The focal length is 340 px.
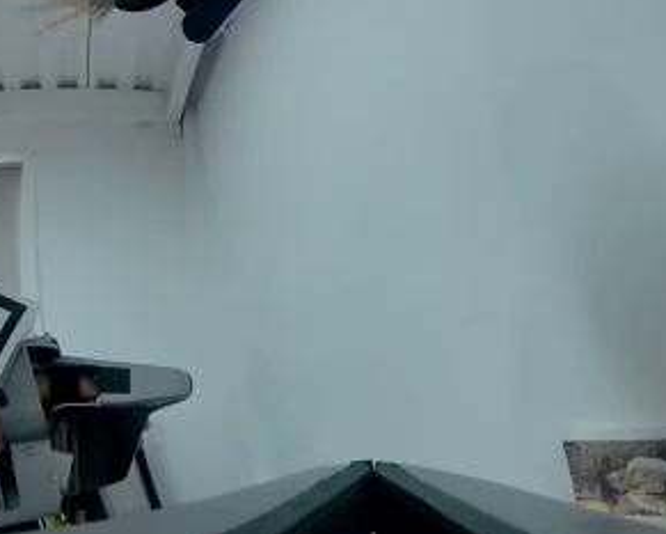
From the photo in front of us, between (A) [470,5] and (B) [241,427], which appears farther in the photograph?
(B) [241,427]

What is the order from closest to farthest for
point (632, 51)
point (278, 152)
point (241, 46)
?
point (632, 51) → point (278, 152) → point (241, 46)

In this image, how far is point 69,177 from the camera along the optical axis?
184.8 cm

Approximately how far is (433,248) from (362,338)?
33.8 cm

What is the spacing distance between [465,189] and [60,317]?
2.040 meters

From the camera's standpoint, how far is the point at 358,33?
84.8 centimetres

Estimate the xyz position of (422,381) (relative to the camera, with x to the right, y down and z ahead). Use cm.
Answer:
(19.9, 25.8, 73.3)

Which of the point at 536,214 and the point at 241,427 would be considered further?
the point at 241,427

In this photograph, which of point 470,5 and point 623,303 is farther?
point 470,5

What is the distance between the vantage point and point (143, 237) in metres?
1.981

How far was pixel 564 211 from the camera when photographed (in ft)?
1.518

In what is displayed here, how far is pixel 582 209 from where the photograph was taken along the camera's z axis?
439 mm

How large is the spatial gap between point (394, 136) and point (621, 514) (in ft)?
2.791

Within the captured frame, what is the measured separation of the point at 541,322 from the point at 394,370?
39.8cm

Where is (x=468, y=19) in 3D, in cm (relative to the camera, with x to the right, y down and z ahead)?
(24.8, -48.9, 57.5)

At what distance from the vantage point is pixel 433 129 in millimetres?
670

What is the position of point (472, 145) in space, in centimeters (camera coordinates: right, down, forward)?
(25.3, -22.9, 59.6)

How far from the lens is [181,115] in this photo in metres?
2.278

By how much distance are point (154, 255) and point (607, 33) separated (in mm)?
2185

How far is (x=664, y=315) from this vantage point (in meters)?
0.340

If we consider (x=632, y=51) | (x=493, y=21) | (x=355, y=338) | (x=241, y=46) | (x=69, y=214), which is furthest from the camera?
(x=69, y=214)

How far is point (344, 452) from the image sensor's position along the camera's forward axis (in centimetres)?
102.1

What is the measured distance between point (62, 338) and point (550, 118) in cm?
220.3
